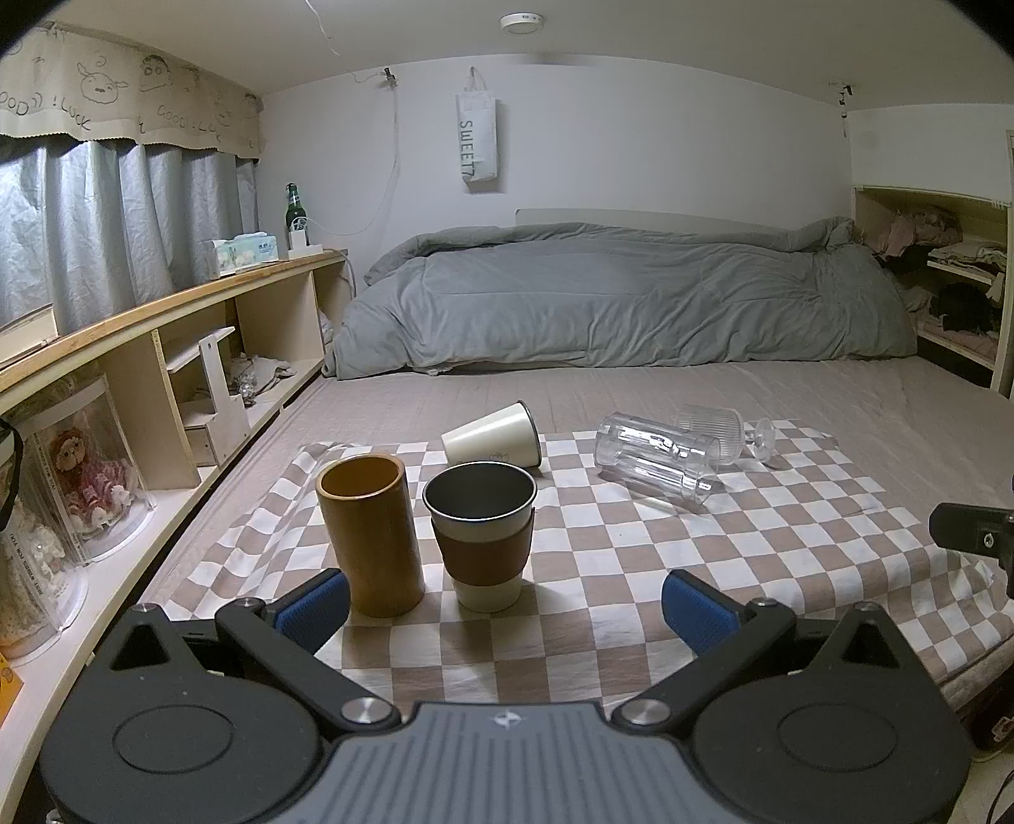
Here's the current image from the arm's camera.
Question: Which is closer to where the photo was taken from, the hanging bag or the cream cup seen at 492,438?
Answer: cream cup

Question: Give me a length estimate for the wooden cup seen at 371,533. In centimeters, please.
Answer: 13.9

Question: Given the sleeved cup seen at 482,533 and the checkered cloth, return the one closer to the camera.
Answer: sleeved cup

